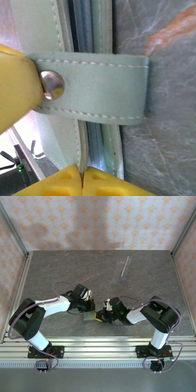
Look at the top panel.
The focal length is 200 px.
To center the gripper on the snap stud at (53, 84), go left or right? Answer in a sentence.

I'm going with left.

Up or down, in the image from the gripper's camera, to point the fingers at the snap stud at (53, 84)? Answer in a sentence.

That's a move up.

